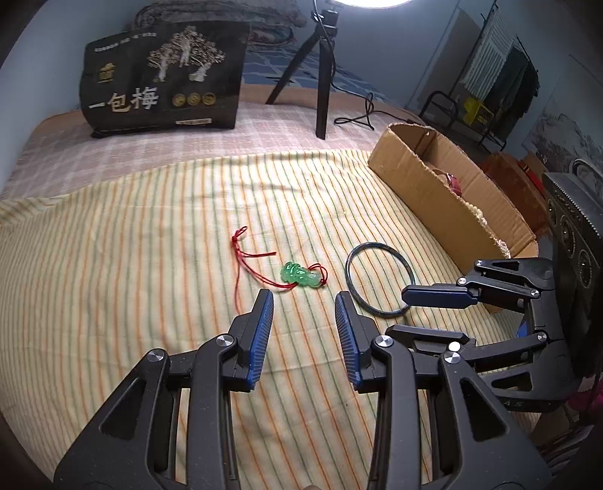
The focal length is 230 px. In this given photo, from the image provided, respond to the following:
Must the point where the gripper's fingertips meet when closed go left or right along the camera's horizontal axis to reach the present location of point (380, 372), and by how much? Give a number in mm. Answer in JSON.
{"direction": "right", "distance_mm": 27}

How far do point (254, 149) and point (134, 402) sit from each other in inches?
10.41

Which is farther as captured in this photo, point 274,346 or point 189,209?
point 189,209

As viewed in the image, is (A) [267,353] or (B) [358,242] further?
(B) [358,242]

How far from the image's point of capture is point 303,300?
16.3 centimetres

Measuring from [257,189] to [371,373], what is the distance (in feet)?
0.614

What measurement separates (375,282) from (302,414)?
0.119m

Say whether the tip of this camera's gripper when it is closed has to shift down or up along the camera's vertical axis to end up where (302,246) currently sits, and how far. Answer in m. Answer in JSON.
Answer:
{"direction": "up", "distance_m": 0.028}

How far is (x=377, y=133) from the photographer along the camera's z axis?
38.1 cm

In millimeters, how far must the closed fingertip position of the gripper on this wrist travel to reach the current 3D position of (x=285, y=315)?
31

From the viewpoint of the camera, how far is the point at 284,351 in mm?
138

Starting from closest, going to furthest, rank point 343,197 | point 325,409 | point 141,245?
point 325,409 → point 141,245 → point 343,197

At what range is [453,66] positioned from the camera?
1.455m

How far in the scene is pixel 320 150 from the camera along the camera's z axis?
0.270 metres

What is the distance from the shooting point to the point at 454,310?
0.188 metres

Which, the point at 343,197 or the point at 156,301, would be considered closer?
the point at 156,301

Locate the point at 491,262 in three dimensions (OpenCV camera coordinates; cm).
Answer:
(15.4, 2.0, 14.2)

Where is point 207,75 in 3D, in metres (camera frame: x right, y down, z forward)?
(-0.114, -0.196, 0.213)

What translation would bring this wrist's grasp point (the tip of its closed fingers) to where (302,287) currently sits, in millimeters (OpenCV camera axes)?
(1, 1, 38)

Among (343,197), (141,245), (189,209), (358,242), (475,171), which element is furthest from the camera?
(475,171)

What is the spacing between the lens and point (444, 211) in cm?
21.3

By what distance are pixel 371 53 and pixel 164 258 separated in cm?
198.6

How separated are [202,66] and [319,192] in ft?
0.700

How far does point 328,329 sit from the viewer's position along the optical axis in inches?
6.04

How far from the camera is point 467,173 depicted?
0.306 meters

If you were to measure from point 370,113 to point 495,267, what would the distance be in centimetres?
43.4

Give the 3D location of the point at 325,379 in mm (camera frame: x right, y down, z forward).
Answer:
(15, 93, 132)
